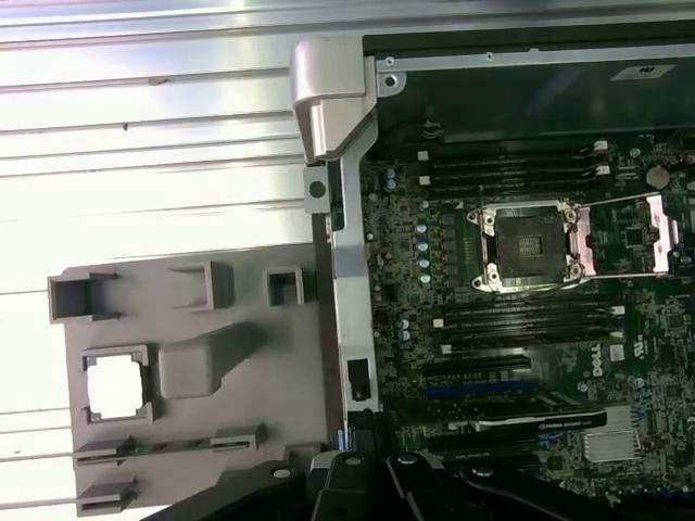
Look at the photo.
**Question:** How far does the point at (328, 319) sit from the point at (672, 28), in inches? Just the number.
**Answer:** 11.2

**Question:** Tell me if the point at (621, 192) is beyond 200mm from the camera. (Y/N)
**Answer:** Y

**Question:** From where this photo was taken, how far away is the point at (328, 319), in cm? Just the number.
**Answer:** 36.2

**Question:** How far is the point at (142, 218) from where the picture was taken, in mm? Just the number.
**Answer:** 373

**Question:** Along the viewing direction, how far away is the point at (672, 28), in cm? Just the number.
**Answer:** 21.6

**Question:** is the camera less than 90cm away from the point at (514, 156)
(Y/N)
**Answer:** Y

